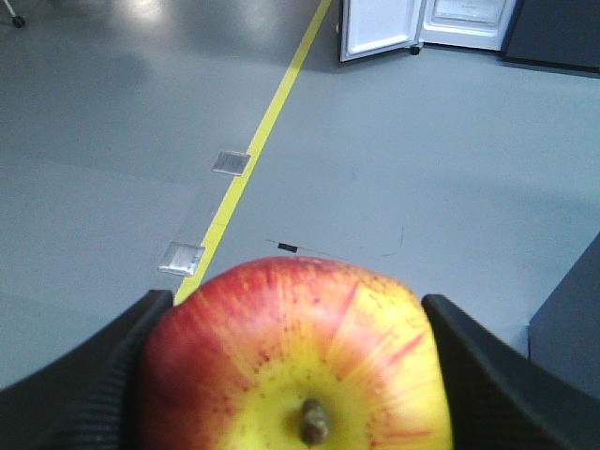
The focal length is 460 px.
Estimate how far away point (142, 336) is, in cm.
10.0
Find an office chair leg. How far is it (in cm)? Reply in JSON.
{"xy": [17, 21], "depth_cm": 245.1}
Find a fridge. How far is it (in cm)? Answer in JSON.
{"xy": [373, 25], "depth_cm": 197.1}
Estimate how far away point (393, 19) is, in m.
1.983
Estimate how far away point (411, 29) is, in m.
2.051
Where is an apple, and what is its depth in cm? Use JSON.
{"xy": [292, 352], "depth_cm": 9.4}
